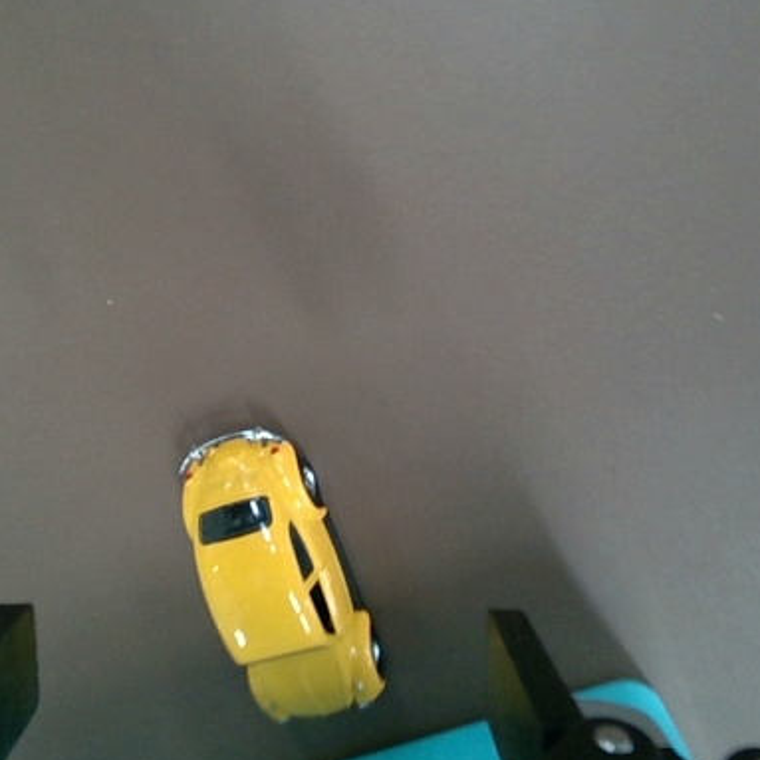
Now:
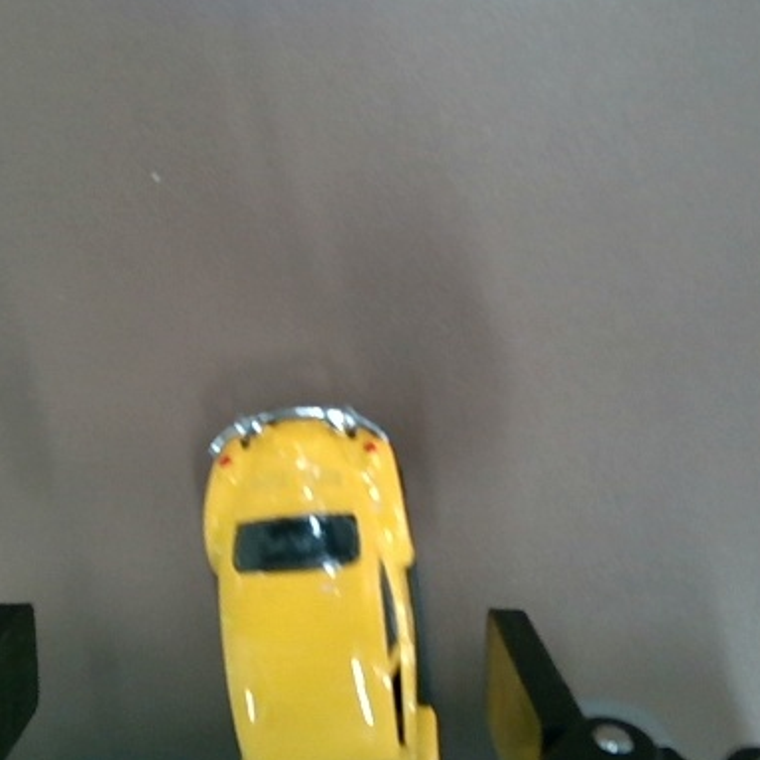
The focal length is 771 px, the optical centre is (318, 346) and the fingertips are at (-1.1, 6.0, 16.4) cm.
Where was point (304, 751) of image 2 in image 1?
[267, 647]
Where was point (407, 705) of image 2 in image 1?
[333, 608]
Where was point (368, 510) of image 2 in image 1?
[279, 491]
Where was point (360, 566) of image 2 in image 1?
[275, 527]
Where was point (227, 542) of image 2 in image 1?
[195, 527]
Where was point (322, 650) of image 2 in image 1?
[266, 583]
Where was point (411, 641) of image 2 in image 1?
[333, 568]
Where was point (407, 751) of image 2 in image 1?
[339, 638]
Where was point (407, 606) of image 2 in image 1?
[324, 545]
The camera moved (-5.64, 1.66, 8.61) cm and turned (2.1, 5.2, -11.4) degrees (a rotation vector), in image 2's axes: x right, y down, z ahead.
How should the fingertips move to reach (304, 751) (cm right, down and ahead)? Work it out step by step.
In image 1: (267, 647)
Lens distortion: small
Without the rotation = (267, 647) rotated by (-2.1, -5.2, 11.4) degrees = (132, 661)
Parallax in x = 132 - 304 = -172 px
Pixels from centre = 132 - 318 = -186 px
Depth = (focal length * move right - pixels from centre * move ahead) / parallax = (771 * (-5.64) - (-186) * 8.61) / (-172) = (-4348.44 - (-1601.46)) / (-172) = -2746.98 / (-172) = 16.0 cm
Right of the camera = (x - centre x) * depth / focal length = (304 - 318) * 16.0 / 771 = -0.3 cm
Down from the camera = (y - centre y) * depth / focal length = (751 - 346) * 16.0 / 771 = 8.4 cm
Offset = (right, down, depth) - fingertips = (-0.3, 8.4, 16.0) - (-1.1, 6.0, 16.4) = (0.8, 2.4, -0.4) cm
Between the fingers? no
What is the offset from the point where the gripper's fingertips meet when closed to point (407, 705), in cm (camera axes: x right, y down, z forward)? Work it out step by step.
In image 1: (333, 608)
Lens distortion: small
Without the rotation = (333, 608) rotated by (-2.1, -5.2, 11.4) degrees = (207, 632)
Parallax in x = 207 - 407 = -200 px
Pixels from centre = 207 - 318 = -111 px
Depth = (focal length * move right - pixels from centre * move ahead) / parallax = (771 * (-5.64) - (-111) * 8.61) / (-200) = (-4348.44 - (-955.71)) / (-200) = -3392.73 / (-200) = 17.0 cm
Right of the camera = (x - centre x) * depth / focal length = (407 - 318) * 17.0 / 771 = 2.0 cm
Down from the camera = (y - centre y) * depth / focal length = (705 - 346) * 17.0 / 771 = 7.9 cm
Offset = (right, down, depth) - fingertips = (2.0, 7.9, 17.0) - (-1.1, 6.0, 16.4) = (3.1, 1.9, 0.6) cm
Between the fingers? no
